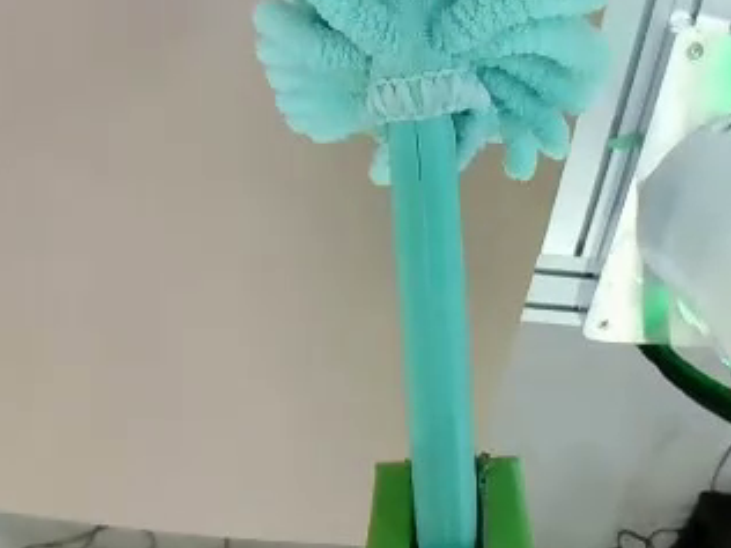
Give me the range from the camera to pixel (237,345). 0.425 metres
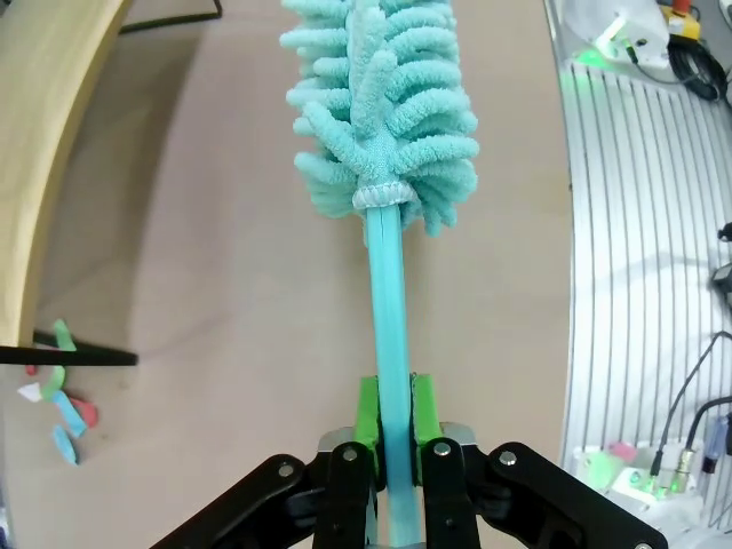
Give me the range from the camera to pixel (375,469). 0.106 metres
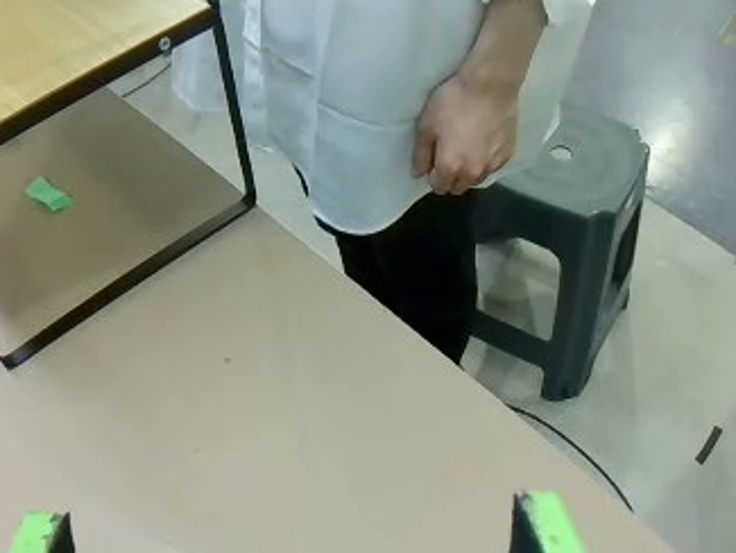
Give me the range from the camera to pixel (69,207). 0.577 metres
